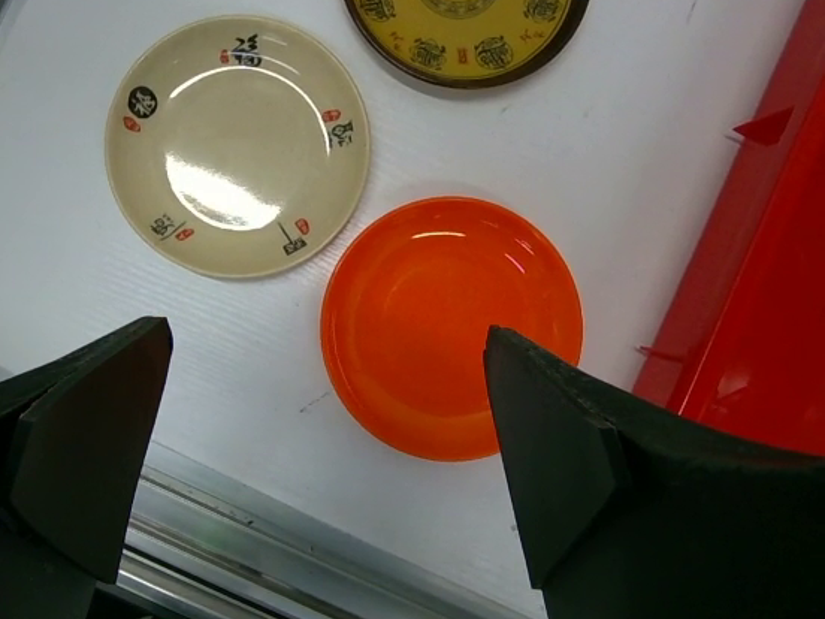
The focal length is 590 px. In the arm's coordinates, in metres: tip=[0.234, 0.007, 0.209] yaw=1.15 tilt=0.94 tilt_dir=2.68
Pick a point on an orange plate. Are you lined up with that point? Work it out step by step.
Orange plate: pixel (452, 325)
Spot straight below the gripper: (318, 318)
Offset right in the image ≈ 0.078 m
Offset up in the image ≈ -0.003 m
Image right, in the arm's axes = (cos(yaw), sin(yaw)) = (cos(1.15), sin(1.15)) = (0.408, 0.913)
Image up, in the arm's axes = (-sin(yaw), cos(yaw)) = (-0.913, 0.408)
Move = offset right * image right + offset up * image up = 0.078 * (0.408, 0.913) + (-0.003) * (-0.913, 0.408) = (0.035, 0.070) m
Goal = tip + move = (0.234, 0.007) + (0.035, 0.070) = (0.269, 0.077) m
Distance to move = sqrt(0.035^2 + 0.070^2) = 0.078 m
Lined up (within 0.02 m)? 0.078 >= 0.02, so no
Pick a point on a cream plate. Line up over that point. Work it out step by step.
Cream plate: pixel (238, 145)
Spot straight below the gripper: (318, 318)
Offset right in the image ≈ -0.048 m
Offset up in the image ≈ 0.101 m
Image right, in the arm's axes = (cos(yaw), sin(yaw)) = (cos(1.15), sin(1.15)) = (0.408, 0.913)
Image up, in the arm's axes = (-sin(yaw), cos(yaw)) = (-0.913, 0.408)
Move = offset right * image right + offset up * image up = -0.048 * (0.408, 0.913) + 0.101 * (-0.913, 0.408) = (-0.112, -0.003) m
Goal = tip + move = (0.234, 0.007) + (-0.112, -0.003) = (0.122, 0.004) m
Distance to move = sqrt((-0.112)^2 + (-0.003)^2) = 0.112 m
Already lined up (within 0.02 m)? 0.112 >= 0.02, so no
